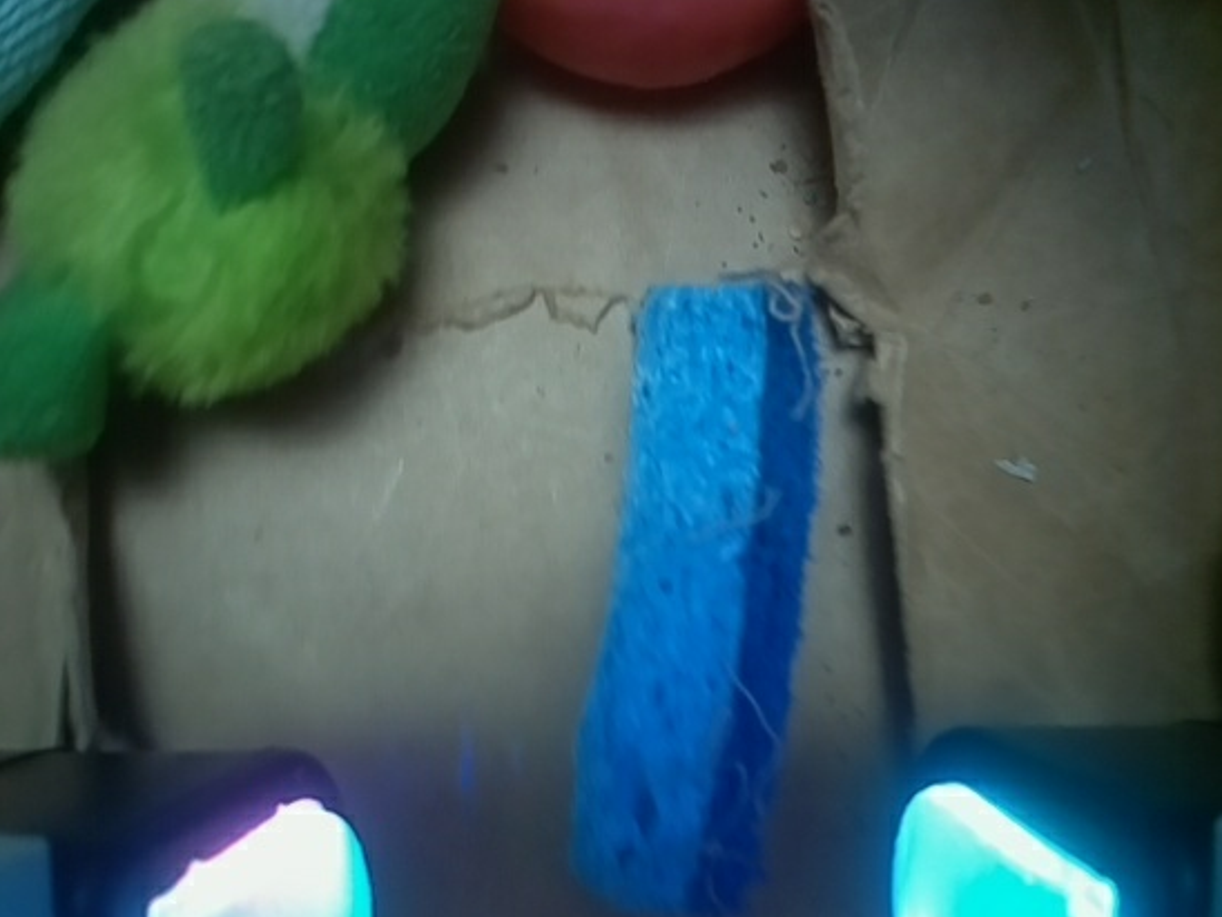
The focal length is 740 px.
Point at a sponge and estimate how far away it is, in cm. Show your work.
Pixel: (687, 712)
Edge pixels: (656, 914), (747, 284)
Size in the image = √((747 - 656)² + (914 - 284)²) = 637 px
Physical size ≈ 6.8 cm
Distance from the camera = focal length × physical size / size in the image = 740 × 6.8 / 637 = 7.9 cm
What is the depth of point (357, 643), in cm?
9.9
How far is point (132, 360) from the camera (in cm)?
7.8
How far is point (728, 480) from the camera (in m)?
0.078
